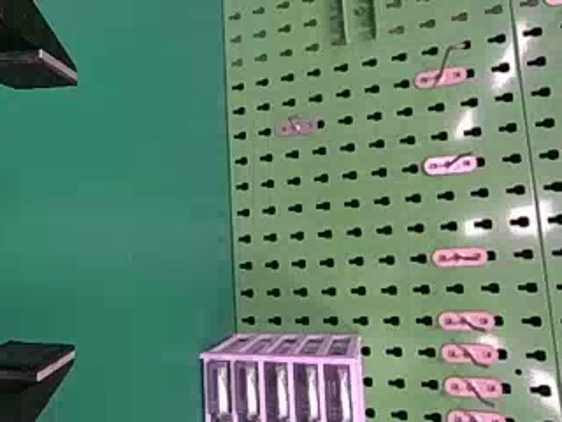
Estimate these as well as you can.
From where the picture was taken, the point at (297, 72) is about 71.9 cm away.
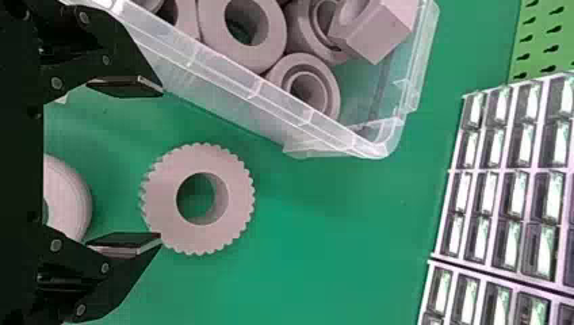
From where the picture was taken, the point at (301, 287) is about 38.4 cm away.
